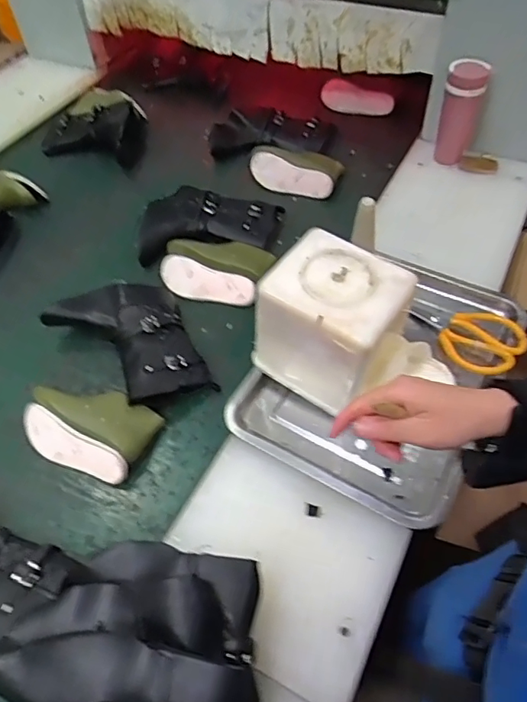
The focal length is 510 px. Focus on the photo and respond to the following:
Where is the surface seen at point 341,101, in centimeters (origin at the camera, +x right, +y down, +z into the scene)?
(18.9, -61.0, 124.8)

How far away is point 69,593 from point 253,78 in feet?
3.78

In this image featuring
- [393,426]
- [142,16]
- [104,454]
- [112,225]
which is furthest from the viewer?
[142,16]

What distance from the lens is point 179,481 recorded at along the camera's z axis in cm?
67.8

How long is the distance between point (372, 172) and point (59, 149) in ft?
2.28

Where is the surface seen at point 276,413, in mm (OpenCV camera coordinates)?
(18, 83, 680)

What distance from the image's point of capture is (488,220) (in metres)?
1.01

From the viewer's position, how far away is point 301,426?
26.23 inches

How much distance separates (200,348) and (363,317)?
0.34m

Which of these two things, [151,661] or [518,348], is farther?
[518,348]

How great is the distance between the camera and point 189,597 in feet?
1.45

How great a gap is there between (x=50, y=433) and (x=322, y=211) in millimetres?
665

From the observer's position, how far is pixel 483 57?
3.108 feet

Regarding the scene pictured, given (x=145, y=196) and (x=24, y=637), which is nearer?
(x=24, y=637)

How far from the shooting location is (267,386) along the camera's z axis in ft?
2.32

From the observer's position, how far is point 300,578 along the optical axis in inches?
22.05

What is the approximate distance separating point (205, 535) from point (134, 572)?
0.339 ft

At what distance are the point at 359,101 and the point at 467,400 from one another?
1060mm

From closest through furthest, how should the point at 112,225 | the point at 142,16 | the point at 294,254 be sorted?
the point at 294,254 < the point at 112,225 < the point at 142,16

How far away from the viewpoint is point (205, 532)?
0.59 m

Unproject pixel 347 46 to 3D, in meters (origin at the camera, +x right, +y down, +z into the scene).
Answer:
(0.165, -0.602, 1.013)

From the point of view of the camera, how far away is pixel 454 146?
3.321 feet

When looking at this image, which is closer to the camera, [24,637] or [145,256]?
[24,637]
